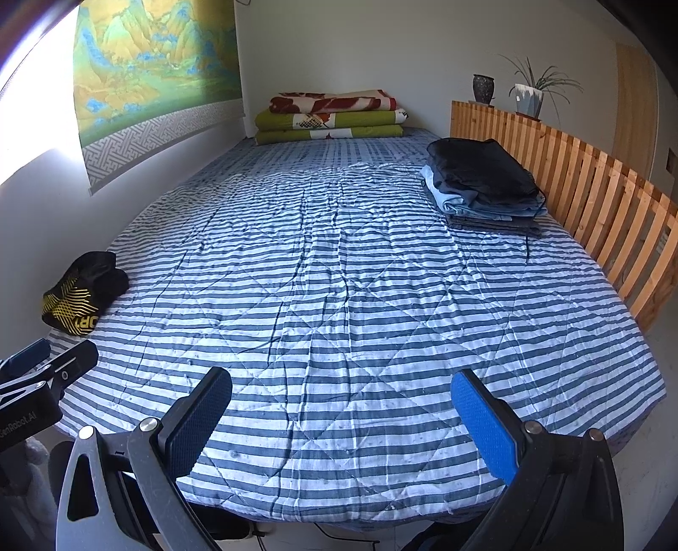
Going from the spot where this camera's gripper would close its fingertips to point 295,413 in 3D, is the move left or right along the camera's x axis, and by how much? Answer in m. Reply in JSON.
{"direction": "left", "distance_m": 0.051}

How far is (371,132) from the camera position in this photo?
1.286 metres

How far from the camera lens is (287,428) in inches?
9.95

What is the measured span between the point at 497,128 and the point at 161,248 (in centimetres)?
128.5

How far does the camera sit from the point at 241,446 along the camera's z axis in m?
0.235

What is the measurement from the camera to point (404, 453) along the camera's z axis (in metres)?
0.226

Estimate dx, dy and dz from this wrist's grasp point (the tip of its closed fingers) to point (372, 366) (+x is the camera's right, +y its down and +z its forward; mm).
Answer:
(37, 50, 175)

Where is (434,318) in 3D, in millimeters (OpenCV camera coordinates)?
(132, 34, 351)

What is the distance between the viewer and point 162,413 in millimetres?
260

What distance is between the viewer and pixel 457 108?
1088 mm

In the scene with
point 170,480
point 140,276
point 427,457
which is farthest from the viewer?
point 140,276

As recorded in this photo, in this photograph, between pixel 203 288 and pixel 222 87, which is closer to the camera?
pixel 203 288

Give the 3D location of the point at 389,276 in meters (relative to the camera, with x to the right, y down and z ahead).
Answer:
(0.079, -0.028, 0.416)

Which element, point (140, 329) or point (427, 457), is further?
point (140, 329)

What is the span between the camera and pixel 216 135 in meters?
1.244

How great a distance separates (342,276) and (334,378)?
0.596 feet

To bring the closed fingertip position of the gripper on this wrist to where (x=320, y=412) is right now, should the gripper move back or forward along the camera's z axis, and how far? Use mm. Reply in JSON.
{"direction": "forward", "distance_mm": 136}

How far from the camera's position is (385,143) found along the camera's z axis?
3.880ft

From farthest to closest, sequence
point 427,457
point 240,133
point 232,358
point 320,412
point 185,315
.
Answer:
point 240,133, point 185,315, point 232,358, point 320,412, point 427,457

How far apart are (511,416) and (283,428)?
240 mm

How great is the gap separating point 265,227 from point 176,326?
296mm

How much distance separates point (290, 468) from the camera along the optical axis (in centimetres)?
22.0

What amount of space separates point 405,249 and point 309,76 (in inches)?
68.96

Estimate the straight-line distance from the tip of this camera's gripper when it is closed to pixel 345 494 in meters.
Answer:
0.167

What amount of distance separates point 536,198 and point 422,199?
0.943 feet

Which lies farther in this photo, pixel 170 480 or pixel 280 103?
pixel 280 103

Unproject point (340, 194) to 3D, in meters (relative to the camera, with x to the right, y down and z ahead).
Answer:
(-0.001, -0.261, 0.654)
